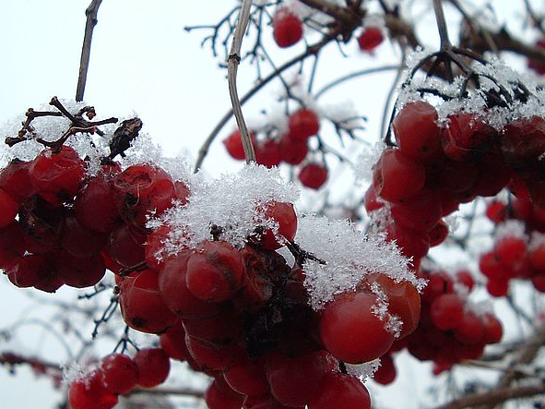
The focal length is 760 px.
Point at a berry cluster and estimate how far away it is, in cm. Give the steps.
Pixel: (266, 327)
Endpoints: (122, 277), (371, 360)
Size in pixels = sqrt((371 - 122)^2 + (360 - 277)^2) = 262 px
Actual size: about 3.6 cm
Depth = focal length * actual size / size in pixels = 760 * 3.6 / 262 = 10.4 cm
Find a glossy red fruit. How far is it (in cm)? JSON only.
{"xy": [354, 328], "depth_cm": 9.7}
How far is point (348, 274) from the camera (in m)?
0.106
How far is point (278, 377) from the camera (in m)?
0.104
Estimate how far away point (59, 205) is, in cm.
11.4
